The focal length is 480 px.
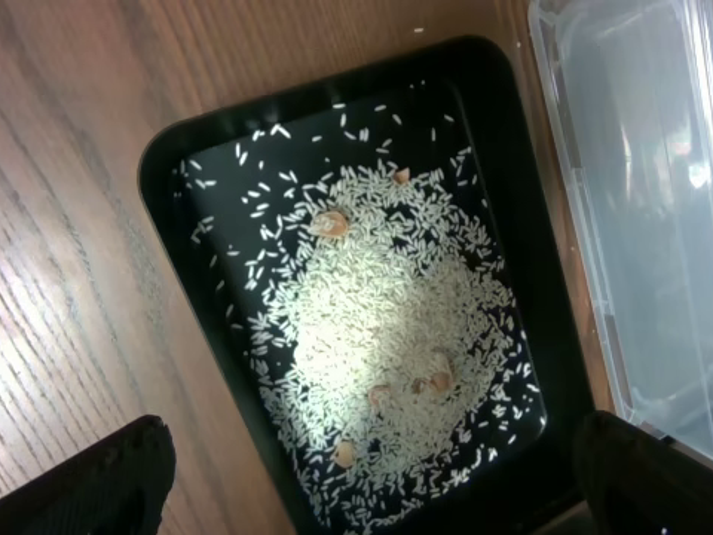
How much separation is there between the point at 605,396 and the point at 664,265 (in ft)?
0.340

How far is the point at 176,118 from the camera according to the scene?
23.8cm

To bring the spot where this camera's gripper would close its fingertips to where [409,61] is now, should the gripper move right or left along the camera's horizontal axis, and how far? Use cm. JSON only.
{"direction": "right", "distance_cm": 2.5}

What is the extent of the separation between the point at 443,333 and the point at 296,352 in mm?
91

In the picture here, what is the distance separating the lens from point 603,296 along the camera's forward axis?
33.0 cm

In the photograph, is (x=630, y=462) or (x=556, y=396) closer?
(x=630, y=462)

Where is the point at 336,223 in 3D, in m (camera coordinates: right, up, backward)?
(-0.011, 0.024, -0.265)

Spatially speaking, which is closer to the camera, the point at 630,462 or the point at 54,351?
the point at 630,462

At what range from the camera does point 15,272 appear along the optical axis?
8.95 inches

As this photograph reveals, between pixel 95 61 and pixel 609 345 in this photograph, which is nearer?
pixel 95 61

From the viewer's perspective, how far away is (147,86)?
0.233 m

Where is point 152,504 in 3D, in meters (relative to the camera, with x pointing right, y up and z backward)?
(-0.037, -0.043, -0.089)

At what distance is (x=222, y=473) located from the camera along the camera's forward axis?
10.57 inches

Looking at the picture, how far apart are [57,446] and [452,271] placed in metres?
0.230

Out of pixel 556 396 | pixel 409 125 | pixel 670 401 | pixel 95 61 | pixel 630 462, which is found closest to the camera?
pixel 630 462

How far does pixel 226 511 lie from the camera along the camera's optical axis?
0.892 feet

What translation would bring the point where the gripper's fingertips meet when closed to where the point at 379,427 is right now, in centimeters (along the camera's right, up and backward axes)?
(1.2, -6.2, -19.5)

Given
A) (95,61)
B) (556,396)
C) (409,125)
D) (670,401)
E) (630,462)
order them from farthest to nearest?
(670,401) → (556,396) → (409,125) → (95,61) → (630,462)

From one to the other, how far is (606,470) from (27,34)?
270mm

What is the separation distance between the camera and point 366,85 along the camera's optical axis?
0.254m

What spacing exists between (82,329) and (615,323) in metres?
0.333

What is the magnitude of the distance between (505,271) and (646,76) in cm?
16.1

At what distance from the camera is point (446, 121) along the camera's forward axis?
278 mm

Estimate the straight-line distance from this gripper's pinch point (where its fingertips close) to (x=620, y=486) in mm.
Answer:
45

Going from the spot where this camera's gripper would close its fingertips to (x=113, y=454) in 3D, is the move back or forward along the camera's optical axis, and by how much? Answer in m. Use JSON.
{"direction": "back", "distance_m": 0.019}

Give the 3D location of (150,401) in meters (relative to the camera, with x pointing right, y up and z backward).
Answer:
(-0.107, -0.070, -0.253)

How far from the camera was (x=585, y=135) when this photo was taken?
12.00 inches
